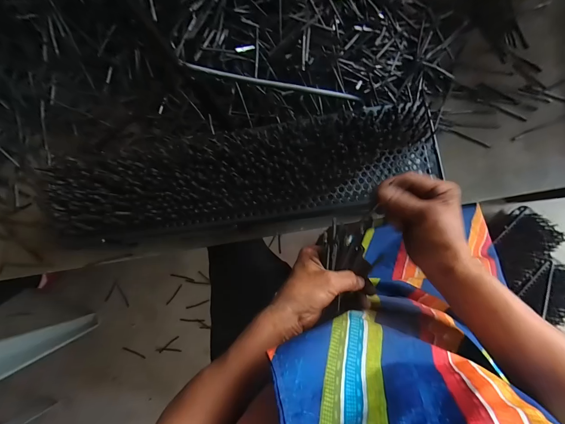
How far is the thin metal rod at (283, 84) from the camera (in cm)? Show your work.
Endpoints: (186, 66), (361, 100)
Physical size: about 21.8 cm
Size in pixels = sqrt((361 - 186)^2 + (100 - 66)^2) = 178 px
Focal length: about 270 px
Depth = focal length * physical size / size in pixels = 270 * 21.8 / 178 = 33.1 cm
